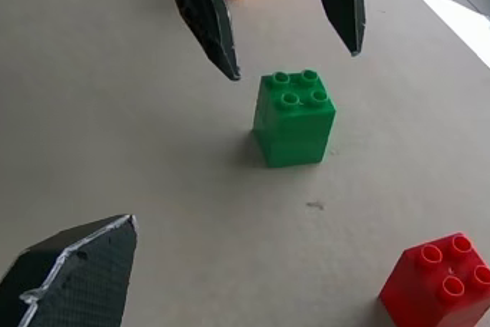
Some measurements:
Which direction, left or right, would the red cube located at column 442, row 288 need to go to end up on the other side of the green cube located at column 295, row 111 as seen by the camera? left
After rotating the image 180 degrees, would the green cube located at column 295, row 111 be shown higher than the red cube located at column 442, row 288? no
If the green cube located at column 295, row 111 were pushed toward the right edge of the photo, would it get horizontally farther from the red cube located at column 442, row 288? no
